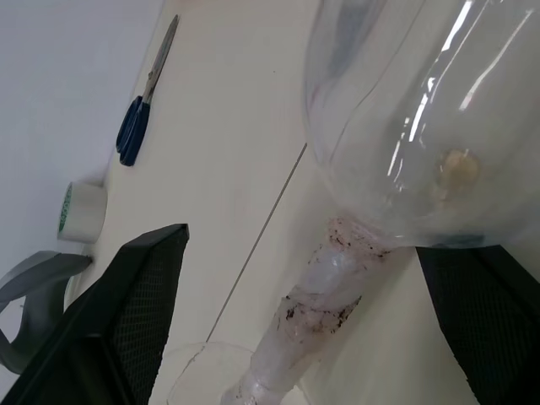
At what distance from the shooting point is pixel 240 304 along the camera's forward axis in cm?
18.1

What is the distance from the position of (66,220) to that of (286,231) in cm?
42.8

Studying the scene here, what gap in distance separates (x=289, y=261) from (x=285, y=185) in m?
0.040

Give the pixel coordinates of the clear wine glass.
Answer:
(396,126)

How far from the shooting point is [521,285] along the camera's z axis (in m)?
0.061

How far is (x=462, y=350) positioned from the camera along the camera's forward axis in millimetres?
73

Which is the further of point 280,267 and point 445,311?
point 280,267

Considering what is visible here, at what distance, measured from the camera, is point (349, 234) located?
0.093 metres

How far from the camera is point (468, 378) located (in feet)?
0.235

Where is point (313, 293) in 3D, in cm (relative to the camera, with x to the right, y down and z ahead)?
(1.4, 2.7, 9.8)

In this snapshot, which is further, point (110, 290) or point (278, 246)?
point (278, 246)

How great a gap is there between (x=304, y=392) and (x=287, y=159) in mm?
108

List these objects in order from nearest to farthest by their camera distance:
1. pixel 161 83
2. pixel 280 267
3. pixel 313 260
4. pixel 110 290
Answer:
pixel 110 290 < pixel 313 260 < pixel 280 267 < pixel 161 83

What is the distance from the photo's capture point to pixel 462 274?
0.238 feet

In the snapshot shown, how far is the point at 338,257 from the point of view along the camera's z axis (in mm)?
94

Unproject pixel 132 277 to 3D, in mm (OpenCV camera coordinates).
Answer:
(-26, 15, 65)

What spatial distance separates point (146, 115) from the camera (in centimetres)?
44.1

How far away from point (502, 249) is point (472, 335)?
0.019m
